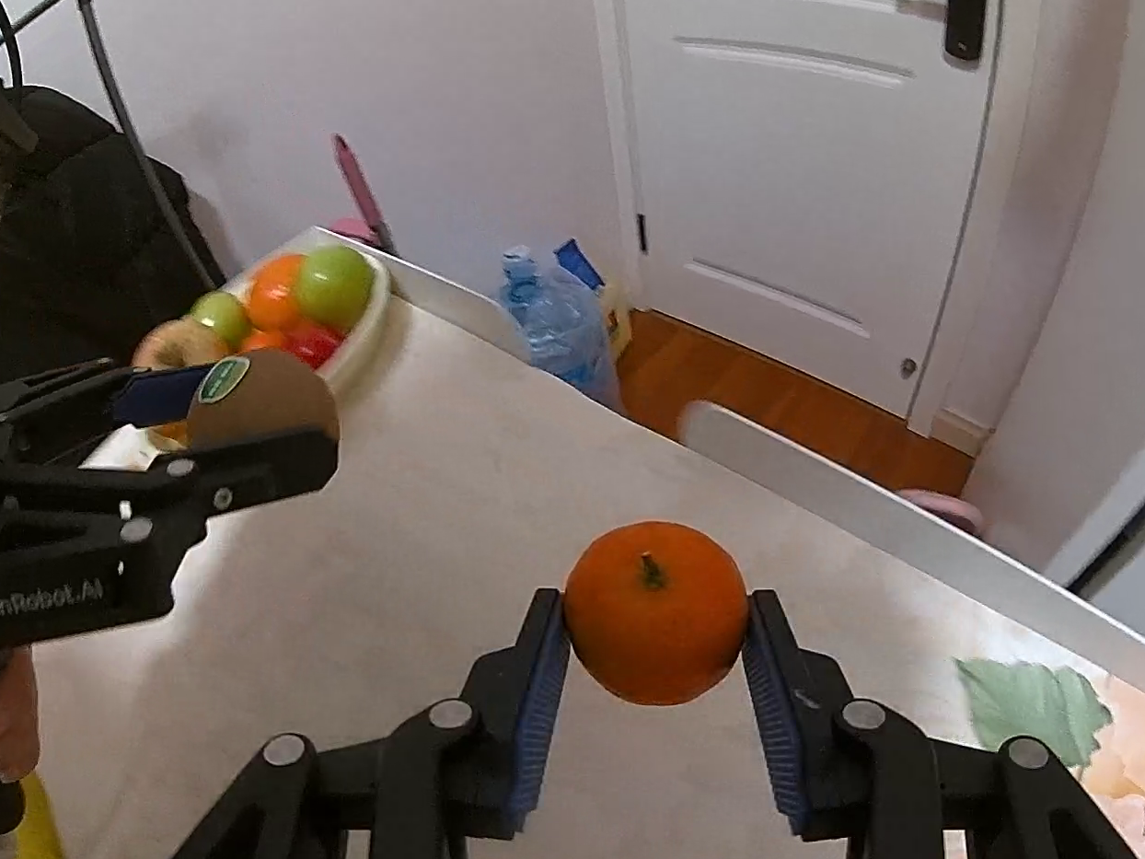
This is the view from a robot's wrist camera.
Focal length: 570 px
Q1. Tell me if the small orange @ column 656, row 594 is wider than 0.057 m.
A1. no

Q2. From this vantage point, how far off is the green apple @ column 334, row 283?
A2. approx. 0.280 m

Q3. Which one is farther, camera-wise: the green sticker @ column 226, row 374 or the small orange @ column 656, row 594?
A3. the green sticker

